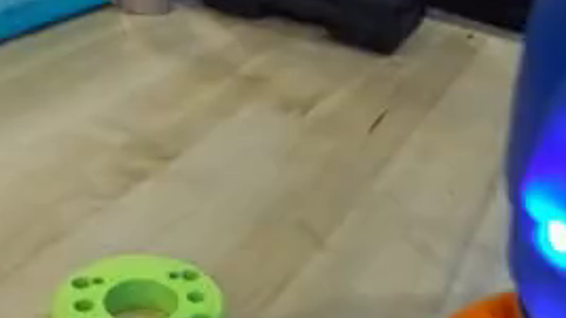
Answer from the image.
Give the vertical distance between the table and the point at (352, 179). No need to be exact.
approx. 0.00 meters
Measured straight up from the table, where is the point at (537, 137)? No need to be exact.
approx. 0.25 meters
